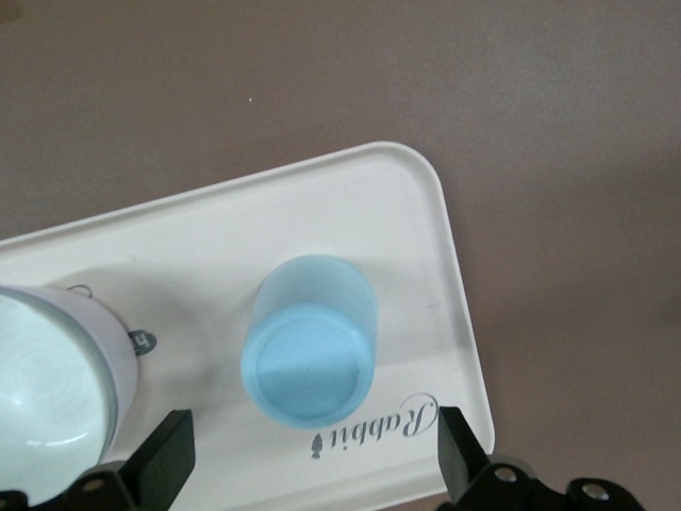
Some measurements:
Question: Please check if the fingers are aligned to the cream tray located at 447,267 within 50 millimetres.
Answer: nope

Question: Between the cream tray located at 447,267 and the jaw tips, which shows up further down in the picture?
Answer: the jaw tips

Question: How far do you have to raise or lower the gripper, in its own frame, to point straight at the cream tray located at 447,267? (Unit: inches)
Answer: up by 2.0 inches

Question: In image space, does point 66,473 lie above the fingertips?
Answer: nope

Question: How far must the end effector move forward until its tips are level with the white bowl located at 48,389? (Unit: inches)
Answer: around 2.7 inches

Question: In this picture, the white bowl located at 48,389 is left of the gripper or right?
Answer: left

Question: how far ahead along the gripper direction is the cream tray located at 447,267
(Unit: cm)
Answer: around 8.8 centimetres

